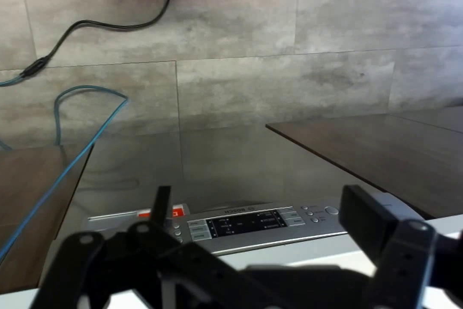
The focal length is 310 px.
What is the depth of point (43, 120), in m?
1.10
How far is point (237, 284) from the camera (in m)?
0.08
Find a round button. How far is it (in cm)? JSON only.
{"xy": [331, 210], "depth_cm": 52.3}
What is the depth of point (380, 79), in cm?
128.8
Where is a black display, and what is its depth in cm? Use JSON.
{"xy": [228, 225], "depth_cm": 49.2}
